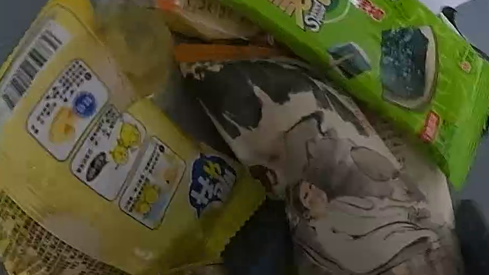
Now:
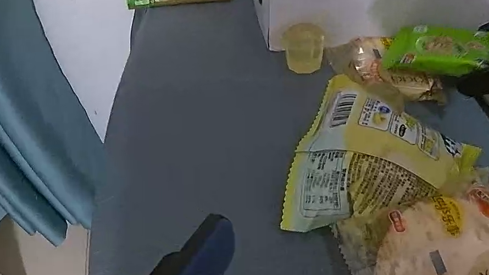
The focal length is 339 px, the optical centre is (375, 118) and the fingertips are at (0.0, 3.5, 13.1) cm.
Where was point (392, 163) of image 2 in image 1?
[55, 237]
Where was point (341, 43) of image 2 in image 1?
out of view
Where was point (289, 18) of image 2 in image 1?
out of view
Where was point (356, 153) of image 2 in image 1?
[4, 193]
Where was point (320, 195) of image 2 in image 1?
out of view
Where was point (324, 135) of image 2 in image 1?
out of view
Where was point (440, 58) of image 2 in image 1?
[276, 12]
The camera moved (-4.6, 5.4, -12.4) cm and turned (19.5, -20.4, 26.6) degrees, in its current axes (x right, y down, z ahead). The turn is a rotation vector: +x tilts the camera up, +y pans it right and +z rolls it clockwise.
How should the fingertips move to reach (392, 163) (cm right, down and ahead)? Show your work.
Match in image 1: (55, 237)
Lens distortion: too large to triangulate
Estimated depth: about 17.6 cm
Right of the camera = (x - centre x) * depth / focal length = (392 - 375) * 17.6 / 339 = 0.9 cm
Down from the camera = (y - centre y) * depth / focal length = (163 - 118) * 17.6 / 339 = 2.3 cm
From the fingertips = (right, down, depth) - fingertips = (0.9, 2.3, 17.6) - (0.0, 3.5, 13.1) = (0.9, -1.2, 4.5) cm
Would the fingertips close on that exact spot? no
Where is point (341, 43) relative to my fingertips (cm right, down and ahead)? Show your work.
Match in image 1: out of view, so can't triangulate
Estimated depth: about 30.1 cm
Right of the camera: about -3.1 cm
Down from the camera: about -6.8 cm
From the fingertips = (right, down, depth) - fingertips = (-3.1, -6.8, 30.1) - (0.0, 3.5, 13.1) = (-3.1, -10.3, 17.0) cm
Would the fingertips close on that exact spot? no
